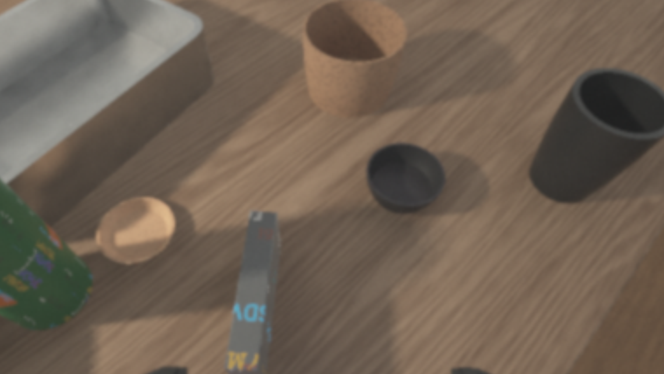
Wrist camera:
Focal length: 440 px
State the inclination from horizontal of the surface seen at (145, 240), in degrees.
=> 0 deg
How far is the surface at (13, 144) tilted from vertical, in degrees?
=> 90 deg
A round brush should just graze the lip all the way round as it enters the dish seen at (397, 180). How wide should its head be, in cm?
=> 5.5 cm
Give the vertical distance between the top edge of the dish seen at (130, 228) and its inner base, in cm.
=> 0.6 cm
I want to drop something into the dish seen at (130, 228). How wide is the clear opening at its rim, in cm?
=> 5.0 cm
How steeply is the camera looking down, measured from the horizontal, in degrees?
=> 54 deg
